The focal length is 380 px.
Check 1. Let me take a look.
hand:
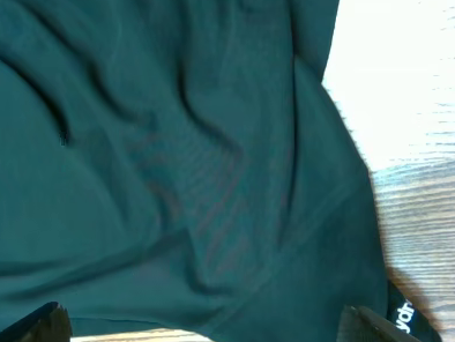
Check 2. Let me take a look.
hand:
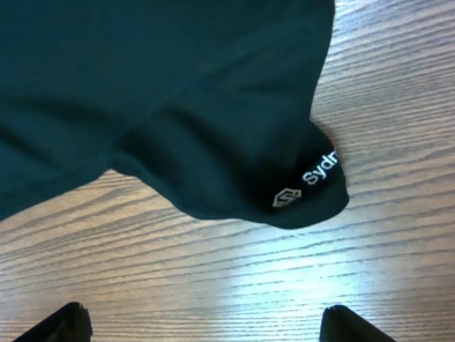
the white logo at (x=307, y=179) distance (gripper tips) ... 6.3 inches
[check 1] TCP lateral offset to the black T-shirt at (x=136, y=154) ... left by 2.3 inches
